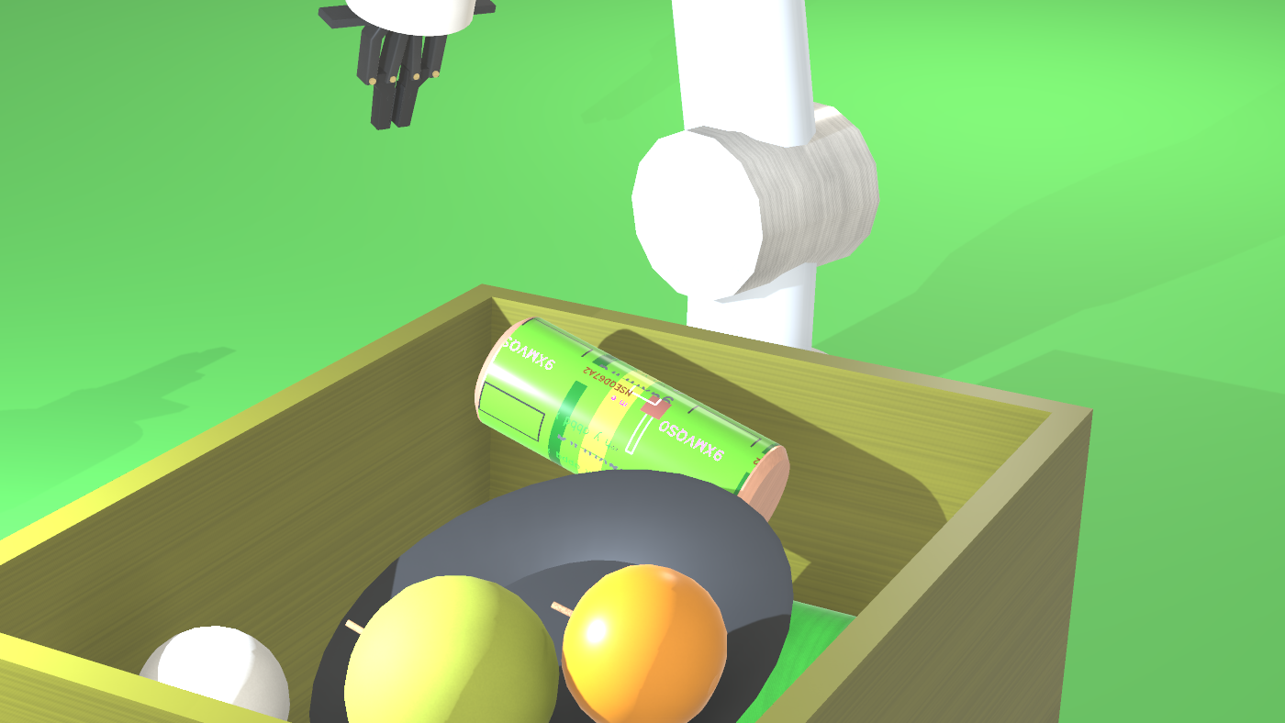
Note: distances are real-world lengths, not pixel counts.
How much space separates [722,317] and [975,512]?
1.558 feet

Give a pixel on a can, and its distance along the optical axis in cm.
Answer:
(618, 417), 97.8 cm

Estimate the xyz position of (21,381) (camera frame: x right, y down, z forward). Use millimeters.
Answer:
(-382, 12, 1420)

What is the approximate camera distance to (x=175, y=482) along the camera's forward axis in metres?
0.886

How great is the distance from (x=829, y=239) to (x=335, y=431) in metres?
0.431

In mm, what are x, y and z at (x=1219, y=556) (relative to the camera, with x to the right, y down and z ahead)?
(310, 105, 1241)

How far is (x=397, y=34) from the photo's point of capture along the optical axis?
150.1cm

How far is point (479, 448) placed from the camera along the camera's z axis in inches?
43.33

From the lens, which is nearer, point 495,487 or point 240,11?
point 495,487

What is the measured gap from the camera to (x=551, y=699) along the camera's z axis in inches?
32.44

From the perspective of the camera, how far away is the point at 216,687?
82.2 cm

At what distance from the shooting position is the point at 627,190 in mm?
1846

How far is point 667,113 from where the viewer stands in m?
2.075

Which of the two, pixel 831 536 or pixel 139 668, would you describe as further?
pixel 831 536

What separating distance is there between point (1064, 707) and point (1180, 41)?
1475mm

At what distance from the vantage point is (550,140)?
1.976 metres

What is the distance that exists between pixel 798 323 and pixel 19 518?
17.71 inches

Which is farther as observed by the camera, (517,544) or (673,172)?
(673,172)
